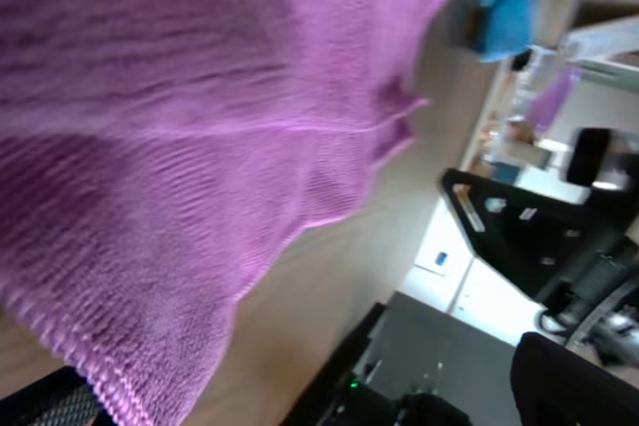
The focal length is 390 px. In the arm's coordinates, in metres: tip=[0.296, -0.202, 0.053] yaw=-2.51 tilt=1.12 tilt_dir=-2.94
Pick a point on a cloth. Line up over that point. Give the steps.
Cloth: at (178, 128)
Going straight down, the gripper lands at: (179, 270)
Offset right in the picture ~ 0.020 m
Offset up in the picture ~ 0.035 m
Picture right, in the arm's axes = (cos(yaw), sin(yaw)) = (cos(-2.51), sin(-2.51)) = (-0.807, -0.590)
Picture up, in the arm's axes = (-sin(yaw), cos(yaw)) = (0.590, -0.807)
Move = offset right * picture right + offset up * picture up = 0.020 * (-0.807, -0.590) + 0.035 * (0.590, -0.807) = (0.005, -0.040) m
Goal = tip + move = (0.296, -0.202) + (0.005, -0.040) = (0.301, -0.242) m
Distance to move = sqrt(0.005**2 + (-0.040)**2) = 0.040 m
Lined up before the move (within 0.02 m)? 0.040 >= 0.02, so no
